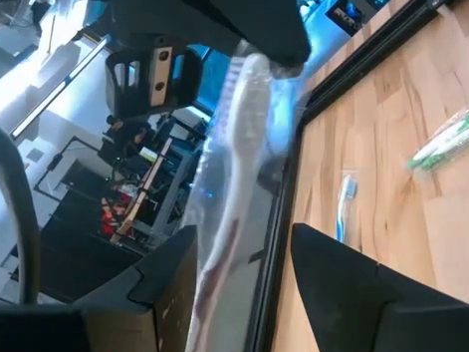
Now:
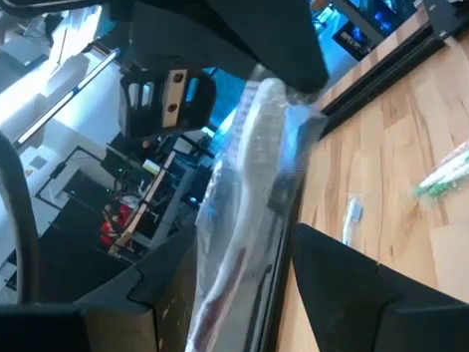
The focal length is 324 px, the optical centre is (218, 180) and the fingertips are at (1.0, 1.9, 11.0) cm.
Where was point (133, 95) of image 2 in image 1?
[120, 75]
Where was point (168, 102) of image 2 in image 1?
[155, 80]
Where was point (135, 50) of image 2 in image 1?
[119, 29]
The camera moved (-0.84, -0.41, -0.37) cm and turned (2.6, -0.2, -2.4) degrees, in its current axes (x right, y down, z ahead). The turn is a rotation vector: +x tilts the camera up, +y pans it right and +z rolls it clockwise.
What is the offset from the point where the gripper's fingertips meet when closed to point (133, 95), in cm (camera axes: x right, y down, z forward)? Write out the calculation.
Match in image 1: (120, 75)
Lens distortion: small
Corrected for the turn = (120, 75) rotated by (-2.6, 0.2, 2.4) degrees = (127, 87)
Shift in y = 87 − 95 = -8 px, too small to triangulate
Estimated depth ≈ 17.0 cm
Right of the camera = (x − centre x) × depth ÷ focal length = (133 − 218) × 17.0 ÷ 324 = -4.5 cm
Down from the camera = (y − centre y) × depth ÷ focal length = (95 − 180) × 17.0 ÷ 324 = -4.5 cm
Offset = (right, down, depth) − fingertips = (-4.5, -4.5, 17.0) − (1.0, 1.9, 11.0) = (-5.5, -6.4, 6.0) cm
Between the fingers? no
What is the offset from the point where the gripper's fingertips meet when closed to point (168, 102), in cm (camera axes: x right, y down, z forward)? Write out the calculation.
Match in image 1: (155, 80)
Lens distortion: small
Corrected for the turn = (155, 80) rotated by (-2.6, 0.2, 2.4) degrees = (161, 93)
Shift in y = 93 − 102 = -9 px, too small to triangulate
Estimated depth ≈ 17.4 cm
Right of the camera = (x − centre x) × depth ÷ focal length = (168 − 218) × 17.4 ÷ 324 = -2.7 cm
Down from the camera = (y − centre y) × depth ÷ focal length = (102 − 180) × 17.4 ÷ 324 = -4.2 cm
Offset = (right, down, depth) − fingertips = (-2.7, -4.2, 17.4) − (1.0, 1.9, 11.0) = (-3.7, -6.1, 6.4) cm
Between the fingers? no
